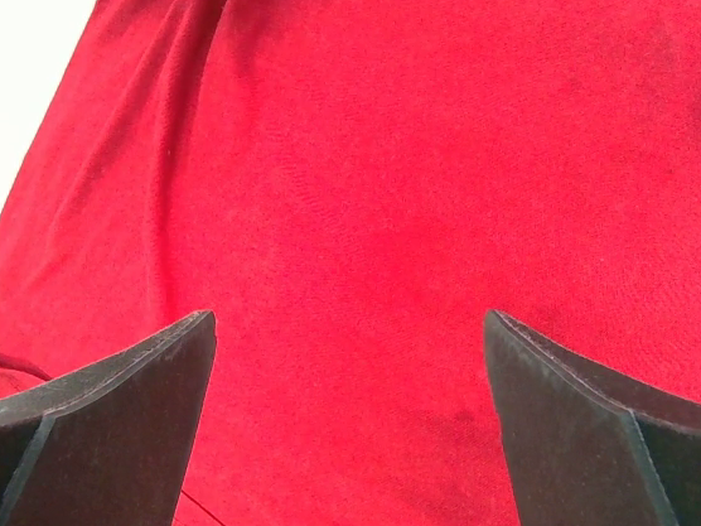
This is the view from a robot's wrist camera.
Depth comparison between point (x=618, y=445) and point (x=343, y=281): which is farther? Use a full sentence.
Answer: Of point (x=618, y=445) and point (x=343, y=281), the one sitting further away is point (x=343, y=281).
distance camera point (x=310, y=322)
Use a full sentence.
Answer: As far as I can tell, point (x=310, y=322) is 26.4 centimetres from the camera.
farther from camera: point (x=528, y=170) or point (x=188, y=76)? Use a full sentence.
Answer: Between point (x=528, y=170) and point (x=188, y=76), the more distant from the lens is point (x=188, y=76).
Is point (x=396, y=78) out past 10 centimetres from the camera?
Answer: Yep
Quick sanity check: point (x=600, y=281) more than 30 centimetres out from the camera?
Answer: Nope
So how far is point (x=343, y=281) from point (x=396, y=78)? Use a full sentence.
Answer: Going straight from point (x=343, y=281) to point (x=396, y=78) covers 10.6 centimetres.
